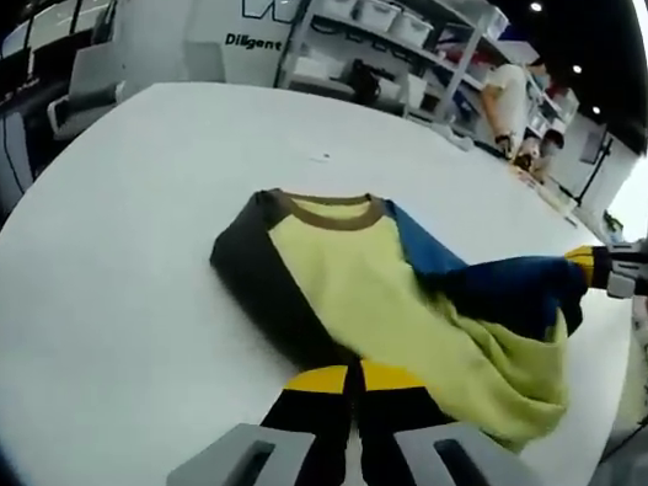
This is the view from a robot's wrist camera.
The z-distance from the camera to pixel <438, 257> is 0.263m.
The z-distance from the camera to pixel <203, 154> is 0.327m.
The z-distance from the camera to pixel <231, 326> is 0.164m.
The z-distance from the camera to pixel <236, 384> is 0.135m.
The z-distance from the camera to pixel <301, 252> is 0.224m.
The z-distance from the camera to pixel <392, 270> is 0.233m.
